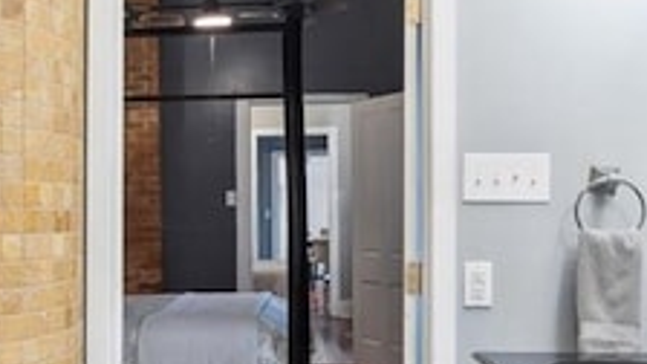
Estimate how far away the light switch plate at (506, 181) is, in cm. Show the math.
Edges: (462, 178), (551, 178)
Real size ≈ 23.0 cm
Apparent size = 551 - 462 = 89 px
Focal length ≈ 780 px
Depth = focal length * real size / apparent size = 780 * 23.0 / 89 = 201.6 cm
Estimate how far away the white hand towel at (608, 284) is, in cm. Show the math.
Edges: (608, 229), (608, 354)
Real size ≈ 30.3 cm
Apparent size = 354 - 229 = 125 px
Depth = focal length * real size / apparent size = 780 * 30.3 / 125 = 189.1 cm
